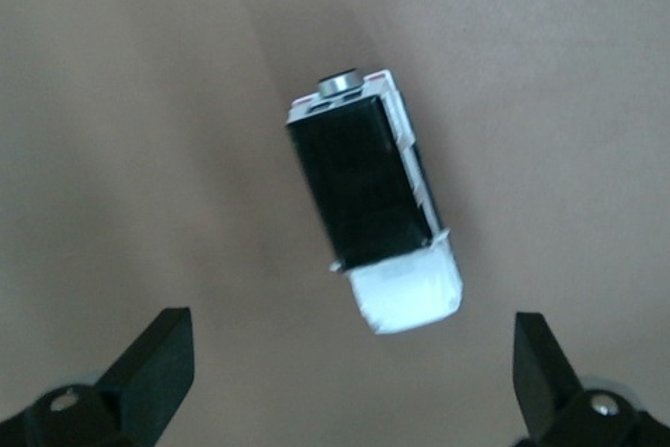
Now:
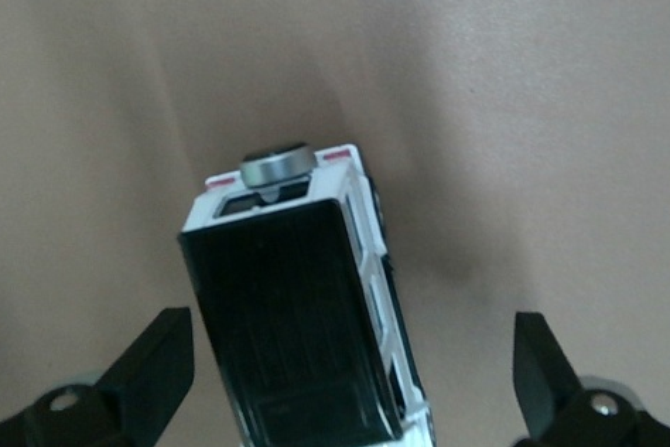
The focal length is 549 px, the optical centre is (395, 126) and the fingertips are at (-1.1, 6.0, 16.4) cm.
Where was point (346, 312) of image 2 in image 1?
[391, 165]
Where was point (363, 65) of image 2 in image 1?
[390, 18]
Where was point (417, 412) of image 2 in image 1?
[441, 235]
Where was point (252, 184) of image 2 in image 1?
[325, 95]
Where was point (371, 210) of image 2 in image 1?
[401, 110]
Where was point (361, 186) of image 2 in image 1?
[394, 95]
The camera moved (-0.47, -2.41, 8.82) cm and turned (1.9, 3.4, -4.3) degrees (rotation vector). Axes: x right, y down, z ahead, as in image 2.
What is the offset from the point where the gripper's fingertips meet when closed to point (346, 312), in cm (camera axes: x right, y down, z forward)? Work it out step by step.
In image 1: (391, 165)
Lens distortion: small
Without the rotation = (391, 165) rotated by (-1.9, -3.4, 4.3) degrees = (355, 182)
Shift in y = 182 − 312 = -130 px
Pixels from centre = 182 − 126 = 56 px
Depth = (focal length × move down − pixels from centre × move ahead) ÷ shift = (549 × (-2.41) − 56 × 8.82) ÷ (-130) = (-1323.09 − 493.92) ÷ (-130) = -1817.01 ÷ (-130) = 14.0 cm
Right of the camera = (x − centre x) × depth ÷ focal length = (346 − 395) × 14.0 ÷ 549 = -1.2 cm
Down from the camera = (y − centre y) × depth ÷ focal length = (312 − 126) × 14.0 ÷ 549 = 4.7 cm
From the fingertips = (right, down, depth) − fingertips = (-1.2, 4.7, 14.0) − (-1.1, 6.0, 16.4) = (-0.1, -1.3, -2.4) cm
If I closed now, would that point be between the fingertips? maybe
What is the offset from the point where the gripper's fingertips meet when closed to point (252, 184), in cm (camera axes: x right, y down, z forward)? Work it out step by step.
In image 1: (325, 95)
Lens distortion: small
Without the rotation = (325, 95) rotated by (-1.9, -3.4, 4.3) degrees = (294, 107)
Shift in y = 107 − 184 = -77 px
Pixels from centre = 107 − 126 = -19 px
Depth = (focal length × move down − pixels from centre × move ahead) ÷ shift = (549 × (-2.41) − (-19) × 8.82) ÷ (-77) = (-1323.09 − (-167.58)) ÷ (-77) = -1155.51 ÷ (-77) = 15.0 cm
Right of the camera = (x − centre x) × depth ÷ focal length = (252 − 395) × 15.0 ÷ 549 = -3.9 cm
Down from the camera = (y − centre y) × depth ÷ focal length = (184 − 126) × 15.0 ÷ 549 = 1.6 cm
From the fingertips = (right, down, depth) − fingertips = (-3.9, 1.6, 15.0) − (-1.1, 6.0, 16.4) = (-2.8, -4.4, -1.4) cm
If I closed now, would that point be between the fingertips? no
